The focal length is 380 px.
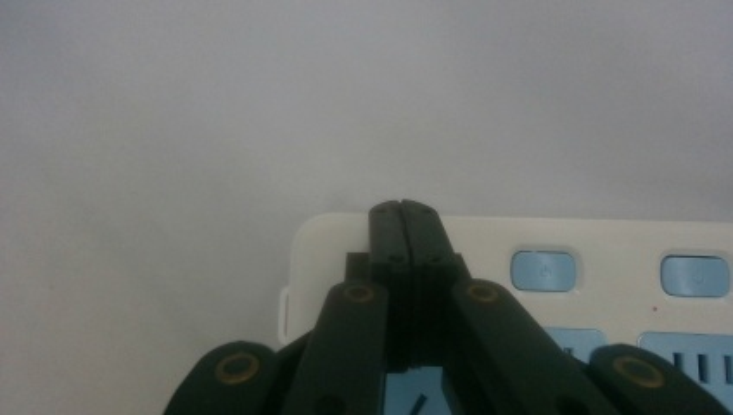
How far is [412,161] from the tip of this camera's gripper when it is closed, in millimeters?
41

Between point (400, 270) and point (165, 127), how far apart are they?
0.125 meters

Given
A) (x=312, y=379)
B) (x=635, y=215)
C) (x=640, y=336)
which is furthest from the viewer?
(x=635, y=215)

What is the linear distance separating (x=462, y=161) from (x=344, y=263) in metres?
0.065

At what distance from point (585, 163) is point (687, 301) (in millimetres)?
57

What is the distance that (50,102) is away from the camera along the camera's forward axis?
15.6 cm

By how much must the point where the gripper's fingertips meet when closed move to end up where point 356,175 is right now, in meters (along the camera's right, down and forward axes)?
(-0.012, -0.019, 0.033)

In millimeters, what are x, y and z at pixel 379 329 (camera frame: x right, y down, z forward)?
(2, 20, 62)

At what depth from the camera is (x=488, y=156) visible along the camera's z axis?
143 millimetres

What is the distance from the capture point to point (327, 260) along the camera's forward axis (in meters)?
0.113

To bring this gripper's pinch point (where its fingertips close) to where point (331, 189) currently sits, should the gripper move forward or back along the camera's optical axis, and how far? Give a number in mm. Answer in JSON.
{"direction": "forward", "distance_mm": 33}

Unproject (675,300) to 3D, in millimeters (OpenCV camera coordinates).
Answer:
(87, 26, 105)

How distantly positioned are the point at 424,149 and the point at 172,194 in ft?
0.331

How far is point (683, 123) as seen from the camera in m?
0.140

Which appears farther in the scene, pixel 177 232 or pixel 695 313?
pixel 177 232

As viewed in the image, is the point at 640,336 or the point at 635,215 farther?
the point at 635,215

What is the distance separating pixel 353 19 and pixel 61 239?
0.483 feet

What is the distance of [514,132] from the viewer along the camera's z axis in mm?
144

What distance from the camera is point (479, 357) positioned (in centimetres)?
5.9

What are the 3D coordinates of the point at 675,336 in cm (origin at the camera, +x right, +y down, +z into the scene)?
(8.6, 3.6, 10.4)

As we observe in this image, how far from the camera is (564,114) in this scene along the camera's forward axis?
0.470ft

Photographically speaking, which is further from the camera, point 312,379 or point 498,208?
point 498,208

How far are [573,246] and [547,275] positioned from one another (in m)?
0.012

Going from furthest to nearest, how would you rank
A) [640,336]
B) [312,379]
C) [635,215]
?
[635,215] > [640,336] > [312,379]

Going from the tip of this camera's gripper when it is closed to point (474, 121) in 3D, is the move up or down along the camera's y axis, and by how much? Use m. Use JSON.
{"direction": "up", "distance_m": 0.039}

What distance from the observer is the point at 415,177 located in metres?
0.144

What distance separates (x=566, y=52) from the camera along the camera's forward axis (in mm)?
146
